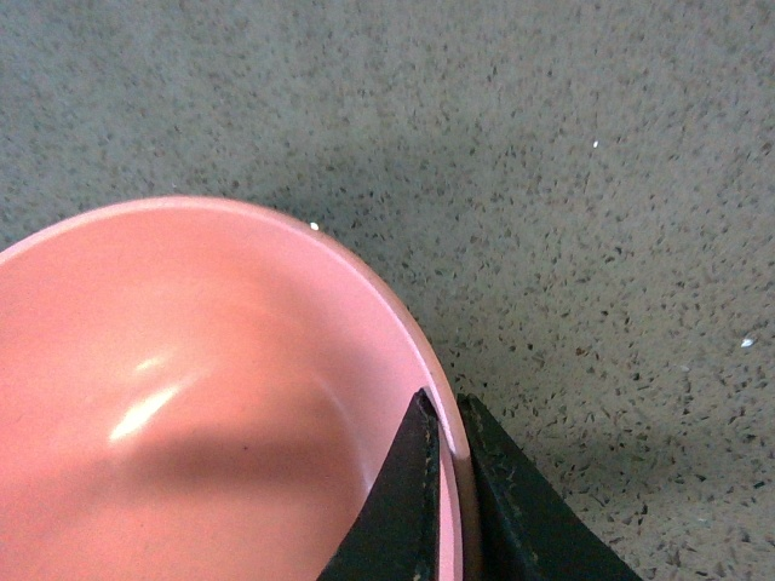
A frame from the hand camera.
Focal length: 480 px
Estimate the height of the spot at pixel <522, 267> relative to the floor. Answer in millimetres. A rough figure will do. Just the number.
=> 0
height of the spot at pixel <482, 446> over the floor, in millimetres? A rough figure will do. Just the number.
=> 73
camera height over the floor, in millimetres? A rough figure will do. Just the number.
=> 158
